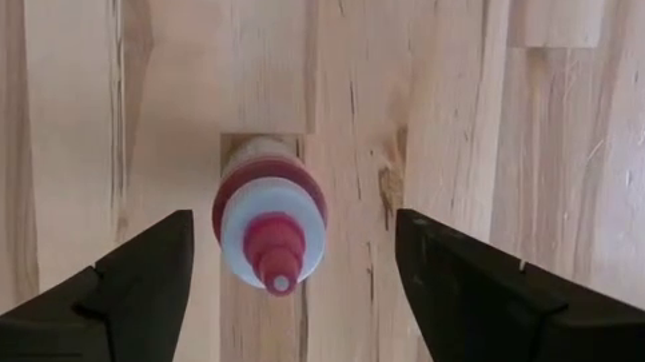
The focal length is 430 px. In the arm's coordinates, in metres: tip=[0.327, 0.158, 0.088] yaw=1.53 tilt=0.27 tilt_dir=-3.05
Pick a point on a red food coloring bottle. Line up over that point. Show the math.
Red food coloring bottle: pixel (271, 221)
Where the gripper would land: (301, 226)
Offset right in the image ≈ -0.008 m
Offset up in the image ≈ 0.003 m
Image right, in the arm's axes = (cos(yaw), sin(yaw)) = (cos(1.53), sin(1.53)) = (0.041, 0.999)
Image up, in the arm's axes = (-sin(yaw), cos(yaw)) = (-0.999, 0.041)
Move = offset right × image right + offset up × image up = -0.008 × (0.041, 0.999) + 0.003 × (-0.999, 0.041) = (-0.003, -0.008) m
Goal = tip + move = (0.327, 0.158) + (-0.003, -0.008) = (0.324, 0.150) m
Distance to move = √((-0.003)² + (-0.008)²) = 0.009 m
Lined up before moving (within 0.02 m)? 0.009 < 0.02, so yes
